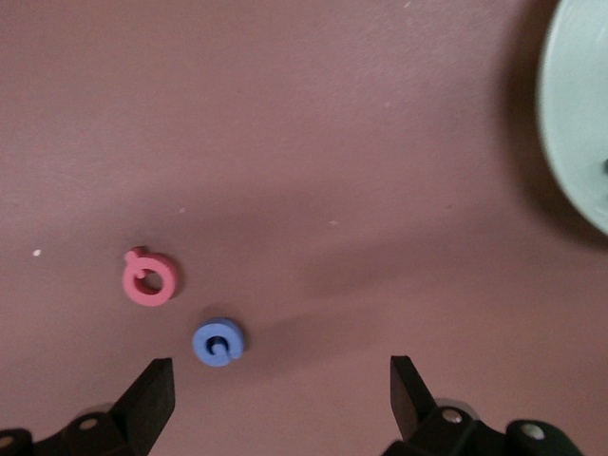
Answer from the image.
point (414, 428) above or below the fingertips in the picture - below
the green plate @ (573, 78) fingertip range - 21.4 centimetres
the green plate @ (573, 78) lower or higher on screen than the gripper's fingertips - higher
